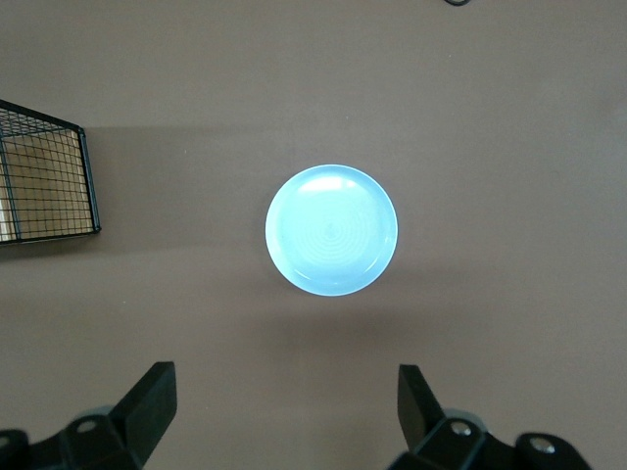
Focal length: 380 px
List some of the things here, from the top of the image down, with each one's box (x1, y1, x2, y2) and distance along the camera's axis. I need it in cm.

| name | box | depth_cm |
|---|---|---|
| black wire basket | [0, 100, 101, 245] | 54.2 |
| light blue plate | [265, 164, 398, 296] | 54.6 |

